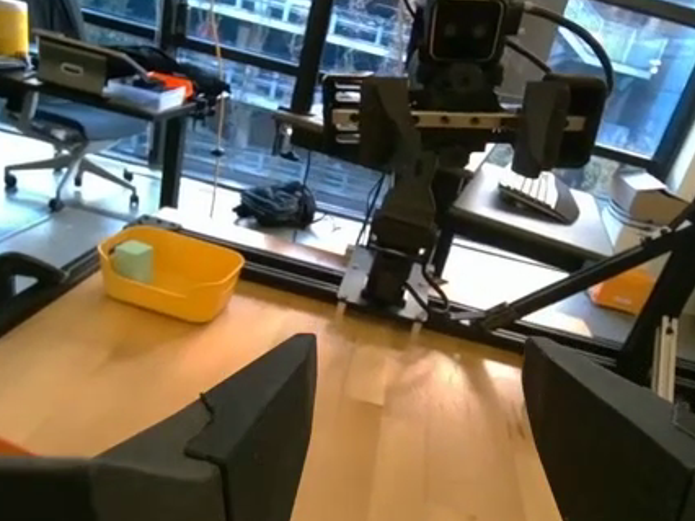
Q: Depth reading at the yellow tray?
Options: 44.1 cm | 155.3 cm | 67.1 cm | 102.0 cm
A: 67.1 cm
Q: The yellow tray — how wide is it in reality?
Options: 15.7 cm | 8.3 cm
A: 15.7 cm
